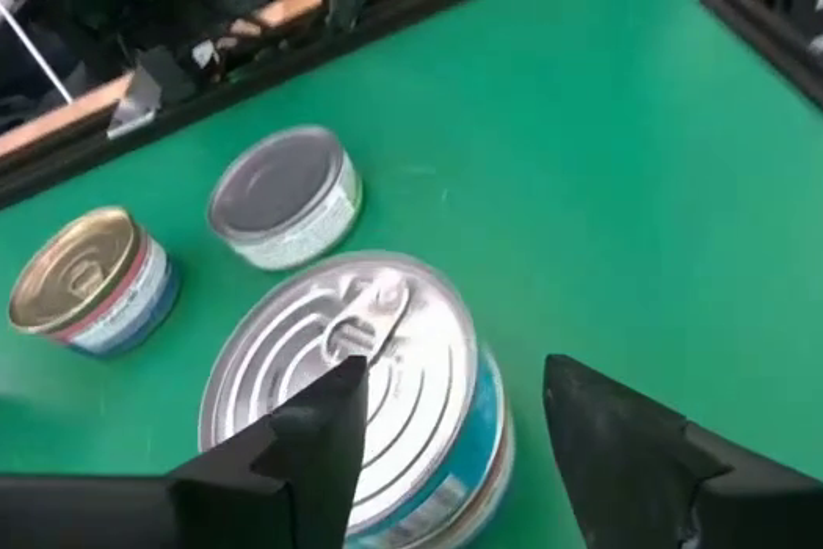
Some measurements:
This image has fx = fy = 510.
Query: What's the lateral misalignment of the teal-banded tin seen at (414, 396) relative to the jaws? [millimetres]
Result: Just about 10 millimetres left.
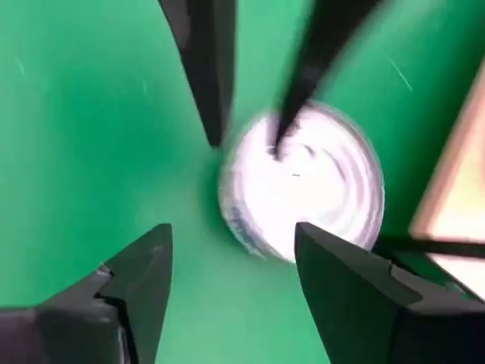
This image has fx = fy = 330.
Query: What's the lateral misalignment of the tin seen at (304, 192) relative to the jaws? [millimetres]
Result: Just about 40 millimetres right.
